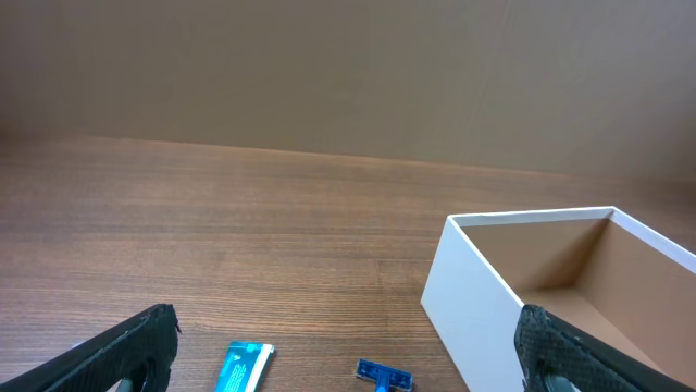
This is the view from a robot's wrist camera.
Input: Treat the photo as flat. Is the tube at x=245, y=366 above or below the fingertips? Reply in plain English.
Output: The tube at x=245, y=366 appears below the fingertips in the photo.
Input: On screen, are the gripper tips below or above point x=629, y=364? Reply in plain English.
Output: In the camera image, the gripper tips are above point x=629, y=364.
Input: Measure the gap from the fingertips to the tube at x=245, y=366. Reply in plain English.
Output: roughly 7.5 in
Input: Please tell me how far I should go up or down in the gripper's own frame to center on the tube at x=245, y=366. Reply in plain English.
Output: The gripper should go 5.7 in down.
